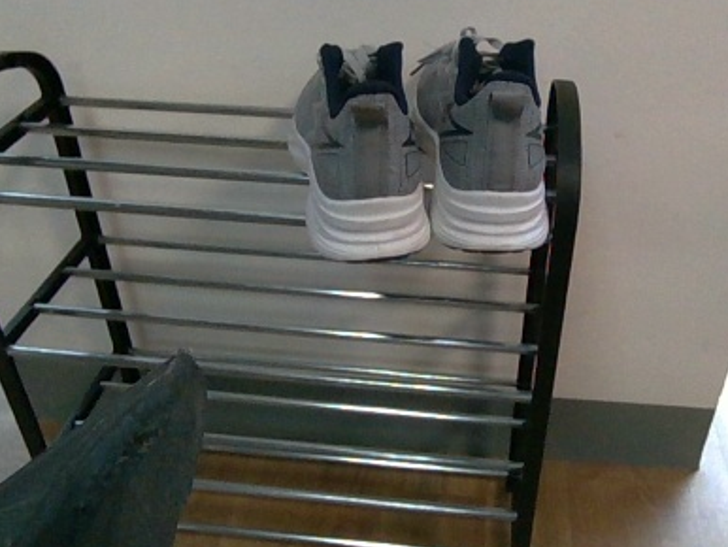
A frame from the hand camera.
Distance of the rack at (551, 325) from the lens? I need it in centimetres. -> It's 55.3 centimetres away.
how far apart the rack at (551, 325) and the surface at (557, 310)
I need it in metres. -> My estimate is 0.015 metres.
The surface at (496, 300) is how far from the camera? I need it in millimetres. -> Estimated at 773 millimetres.
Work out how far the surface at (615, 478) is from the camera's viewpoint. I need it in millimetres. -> Close to 960 millimetres.
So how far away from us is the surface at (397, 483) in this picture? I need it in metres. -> 0.994 metres, roughly.
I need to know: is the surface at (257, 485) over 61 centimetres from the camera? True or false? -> true
